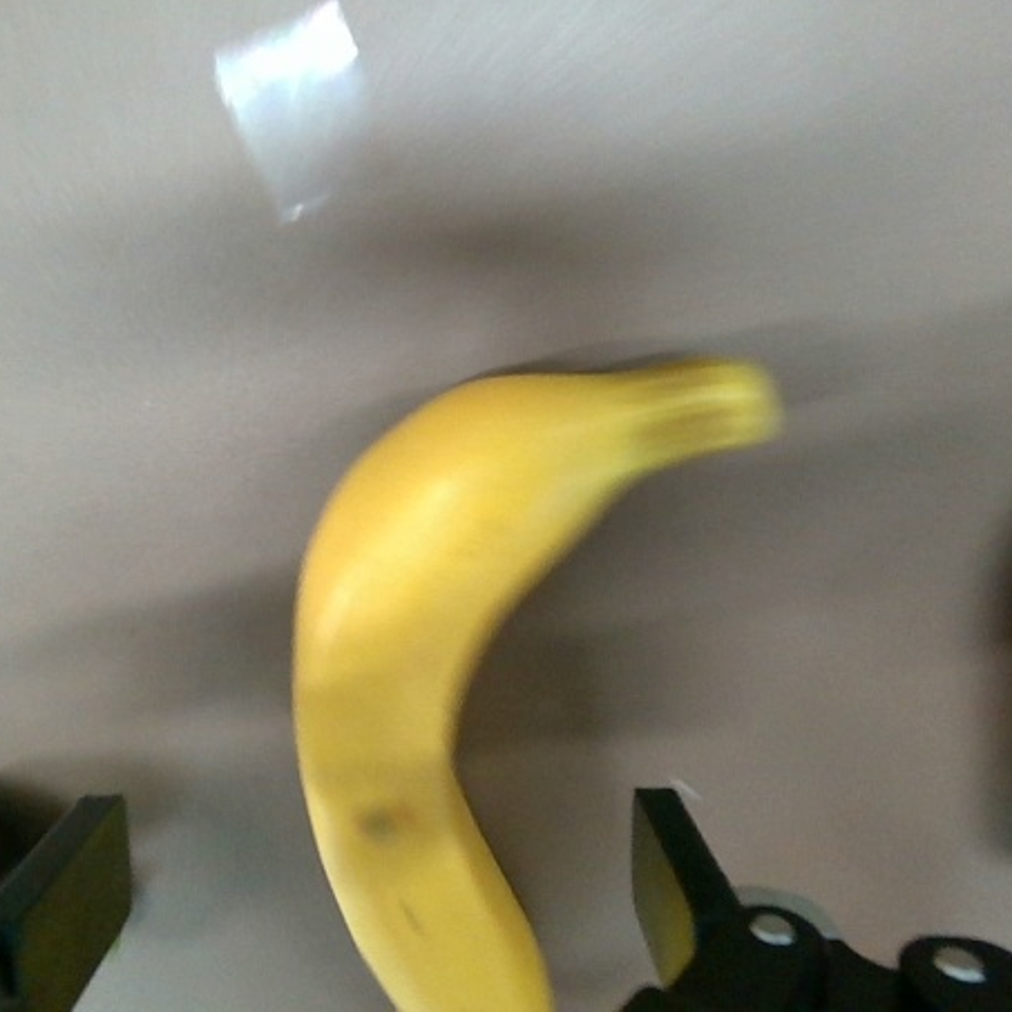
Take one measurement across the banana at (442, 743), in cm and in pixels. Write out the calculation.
Actual size: about 13.3 cm
Opposite edges: (362, 950), (586, 373)
Size in pixels = sqrt((586 - 362)^2 + (950 - 373)^2) = 619 px
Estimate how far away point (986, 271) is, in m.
0.165
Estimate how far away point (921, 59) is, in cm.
15.1
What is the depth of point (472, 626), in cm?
16.7
